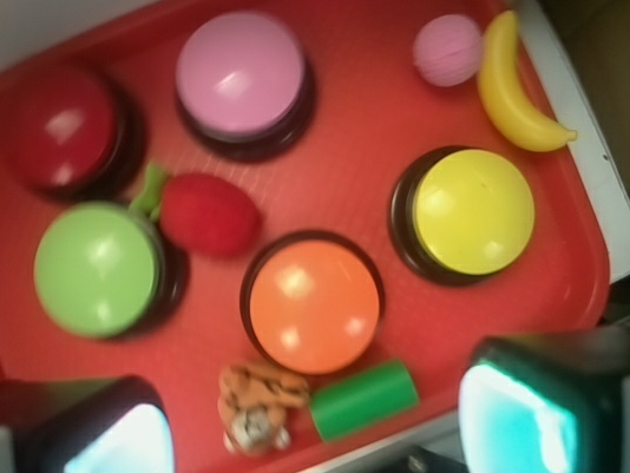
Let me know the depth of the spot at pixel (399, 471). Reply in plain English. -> 22.6 centimeters.
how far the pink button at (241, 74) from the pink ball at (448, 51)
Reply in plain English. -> Around 12.3 centimeters, point to point.
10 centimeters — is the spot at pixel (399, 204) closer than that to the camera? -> no
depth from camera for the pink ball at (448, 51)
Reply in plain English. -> Roughly 23.2 centimeters.
